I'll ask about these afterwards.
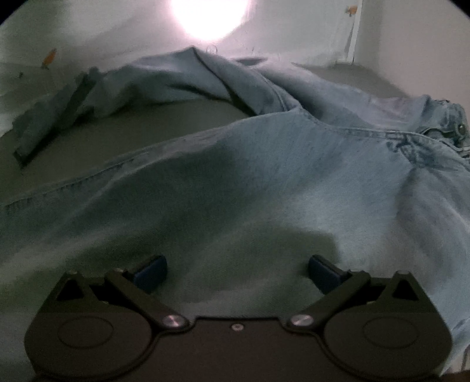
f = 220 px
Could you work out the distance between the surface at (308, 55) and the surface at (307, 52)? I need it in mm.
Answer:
~7 mm
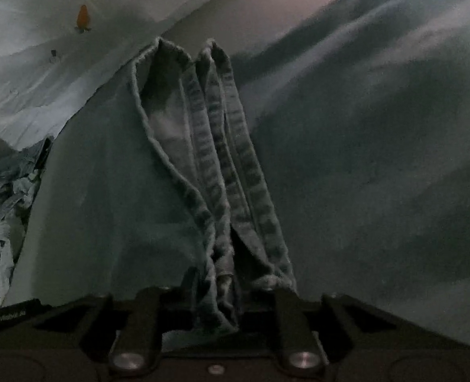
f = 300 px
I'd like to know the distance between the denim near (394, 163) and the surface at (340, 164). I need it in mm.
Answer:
~37 mm
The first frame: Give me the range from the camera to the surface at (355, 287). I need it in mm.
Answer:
~73 mm
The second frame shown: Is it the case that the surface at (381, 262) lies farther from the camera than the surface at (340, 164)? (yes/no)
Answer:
no
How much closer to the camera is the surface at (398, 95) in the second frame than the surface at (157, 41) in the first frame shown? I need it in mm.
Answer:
188 mm
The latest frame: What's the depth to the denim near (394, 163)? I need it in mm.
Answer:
~168 mm
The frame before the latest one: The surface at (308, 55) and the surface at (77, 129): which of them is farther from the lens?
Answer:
the surface at (308, 55)
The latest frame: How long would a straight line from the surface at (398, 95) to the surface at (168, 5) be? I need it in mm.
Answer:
~452 mm
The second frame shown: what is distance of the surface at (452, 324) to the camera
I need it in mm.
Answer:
~111 mm
